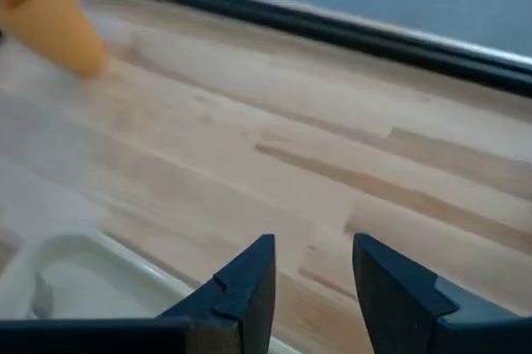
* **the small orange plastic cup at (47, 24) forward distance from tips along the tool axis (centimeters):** 27.7
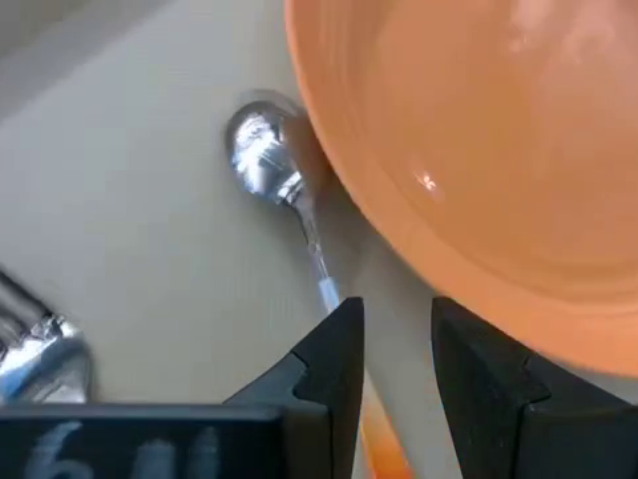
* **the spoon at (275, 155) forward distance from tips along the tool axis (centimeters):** 5.0
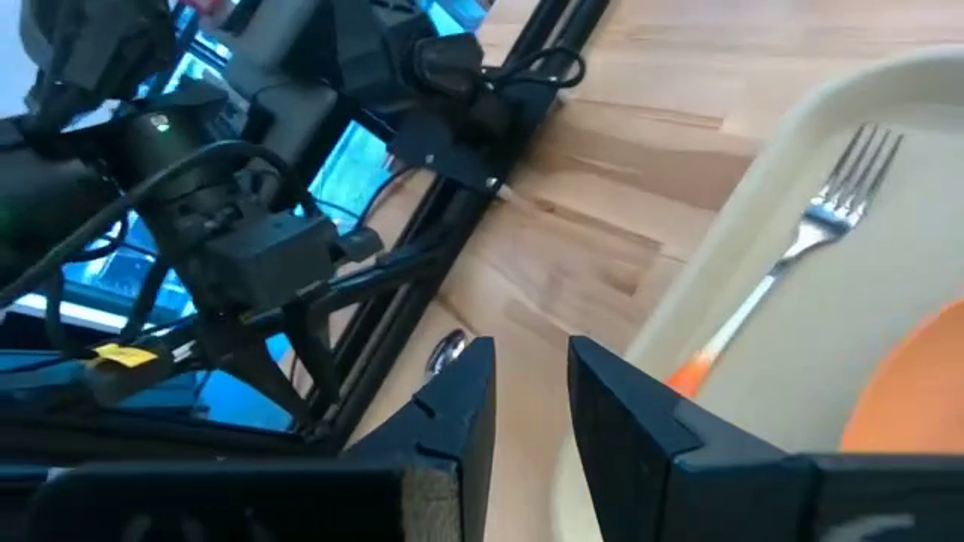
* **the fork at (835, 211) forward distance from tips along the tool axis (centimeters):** 17.5
